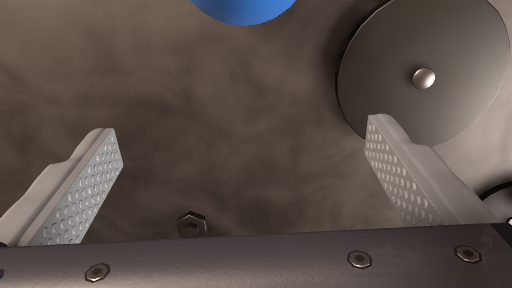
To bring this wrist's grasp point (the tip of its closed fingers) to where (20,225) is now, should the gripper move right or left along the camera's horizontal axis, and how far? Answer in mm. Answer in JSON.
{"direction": "left", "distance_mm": 60}

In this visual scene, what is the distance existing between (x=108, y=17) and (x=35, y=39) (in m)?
0.063

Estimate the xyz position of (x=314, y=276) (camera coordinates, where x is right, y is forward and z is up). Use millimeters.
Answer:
(11, 67, -24)

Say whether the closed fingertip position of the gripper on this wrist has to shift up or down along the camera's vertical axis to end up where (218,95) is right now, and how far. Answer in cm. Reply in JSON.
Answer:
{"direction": "up", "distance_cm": 4.0}

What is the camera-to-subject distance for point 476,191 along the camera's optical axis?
1.205ft

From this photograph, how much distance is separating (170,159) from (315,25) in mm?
176

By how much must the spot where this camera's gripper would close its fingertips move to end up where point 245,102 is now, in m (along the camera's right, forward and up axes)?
(-0.003, 0.153, 0.035)

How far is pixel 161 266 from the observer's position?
0.231 ft

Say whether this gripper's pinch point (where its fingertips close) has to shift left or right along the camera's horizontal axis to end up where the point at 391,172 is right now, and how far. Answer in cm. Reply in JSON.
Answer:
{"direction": "right", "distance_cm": 5.6}

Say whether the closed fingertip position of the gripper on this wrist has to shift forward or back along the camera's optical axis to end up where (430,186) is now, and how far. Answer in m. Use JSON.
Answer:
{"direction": "back", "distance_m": 0.053}

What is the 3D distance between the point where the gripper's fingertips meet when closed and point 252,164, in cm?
18.4

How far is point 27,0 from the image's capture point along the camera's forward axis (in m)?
0.274

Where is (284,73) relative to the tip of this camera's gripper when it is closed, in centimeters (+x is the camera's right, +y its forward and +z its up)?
(3.0, 14.1, 5.8)

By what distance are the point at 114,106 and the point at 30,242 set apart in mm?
234

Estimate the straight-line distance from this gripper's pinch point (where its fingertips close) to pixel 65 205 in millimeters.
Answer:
76

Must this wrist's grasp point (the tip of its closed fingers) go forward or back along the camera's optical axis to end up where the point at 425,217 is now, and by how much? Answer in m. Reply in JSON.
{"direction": "back", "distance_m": 0.056}

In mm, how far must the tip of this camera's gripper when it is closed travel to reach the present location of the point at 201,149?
180

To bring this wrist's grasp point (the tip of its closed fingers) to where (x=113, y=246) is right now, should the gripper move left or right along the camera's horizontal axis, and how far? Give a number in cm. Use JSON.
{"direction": "left", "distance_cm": 2.4}

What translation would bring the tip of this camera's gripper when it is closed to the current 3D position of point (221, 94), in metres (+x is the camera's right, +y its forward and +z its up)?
(-0.024, 0.149, 0.041)

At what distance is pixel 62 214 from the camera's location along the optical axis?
0.113 m
